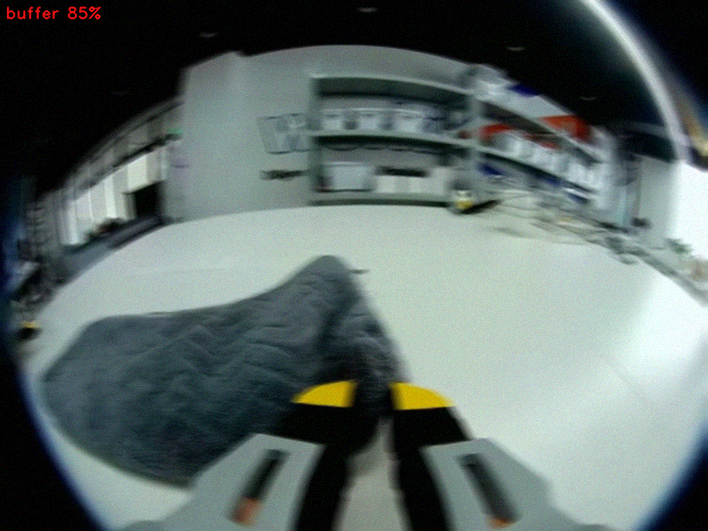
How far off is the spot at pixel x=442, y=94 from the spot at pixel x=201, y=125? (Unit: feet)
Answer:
9 ft.
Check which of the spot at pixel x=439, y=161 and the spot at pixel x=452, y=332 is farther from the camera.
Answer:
The spot at pixel x=439, y=161.
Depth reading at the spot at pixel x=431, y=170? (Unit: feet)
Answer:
7 ft.
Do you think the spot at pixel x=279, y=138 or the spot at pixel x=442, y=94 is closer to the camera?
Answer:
The spot at pixel x=442, y=94.
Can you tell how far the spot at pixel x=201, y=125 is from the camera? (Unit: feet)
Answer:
6 ft.
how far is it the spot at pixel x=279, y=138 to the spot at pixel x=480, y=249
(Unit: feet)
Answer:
8 ft.
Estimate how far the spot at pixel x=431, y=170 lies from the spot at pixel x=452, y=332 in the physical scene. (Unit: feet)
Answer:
7 ft.
